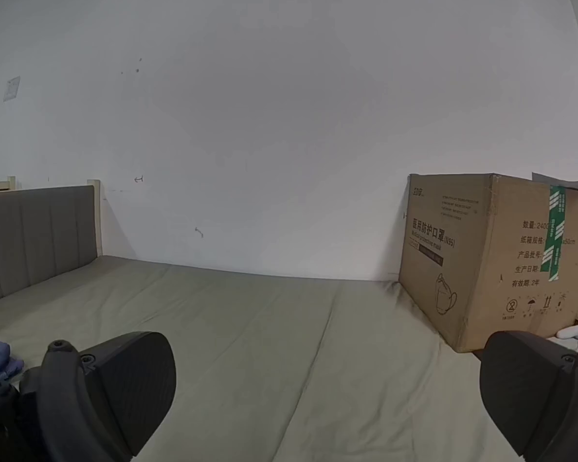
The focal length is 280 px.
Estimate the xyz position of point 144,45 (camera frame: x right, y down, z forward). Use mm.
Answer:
(-774, -909, 1080)

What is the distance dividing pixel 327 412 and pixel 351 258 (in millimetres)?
818

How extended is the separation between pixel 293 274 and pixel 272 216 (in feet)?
0.910

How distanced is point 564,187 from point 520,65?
3.437ft

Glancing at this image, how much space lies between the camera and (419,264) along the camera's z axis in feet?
3.203

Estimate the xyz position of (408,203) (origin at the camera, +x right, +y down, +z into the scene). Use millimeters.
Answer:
(534, -121, 1153)

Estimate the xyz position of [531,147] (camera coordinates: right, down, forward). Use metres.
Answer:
(1.309, -0.432, 1.052)

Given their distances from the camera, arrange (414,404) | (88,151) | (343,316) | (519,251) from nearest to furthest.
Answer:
(414,404)
(519,251)
(343,316)
(88,151)

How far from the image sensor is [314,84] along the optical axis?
1086 millimetres

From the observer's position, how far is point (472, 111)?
105.1 centimetres

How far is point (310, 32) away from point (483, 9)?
103.4 cm

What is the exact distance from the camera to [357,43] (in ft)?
3.394

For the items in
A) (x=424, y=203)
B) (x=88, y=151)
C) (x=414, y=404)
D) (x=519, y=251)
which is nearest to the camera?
(x=414, y=404)

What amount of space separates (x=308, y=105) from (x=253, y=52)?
1.205 feet

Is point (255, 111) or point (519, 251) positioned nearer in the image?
point (519, 251)

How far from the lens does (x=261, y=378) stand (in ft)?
1.832

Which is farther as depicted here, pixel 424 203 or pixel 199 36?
pixel 199 36

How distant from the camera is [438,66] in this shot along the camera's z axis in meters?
1.024

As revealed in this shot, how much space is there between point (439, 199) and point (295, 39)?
93.9 centimetres

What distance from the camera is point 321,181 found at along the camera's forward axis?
1.163 m

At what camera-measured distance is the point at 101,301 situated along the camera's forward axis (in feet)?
2.588

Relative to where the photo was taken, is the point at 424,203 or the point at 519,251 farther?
the point at 424,203

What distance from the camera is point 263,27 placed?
3.428ft
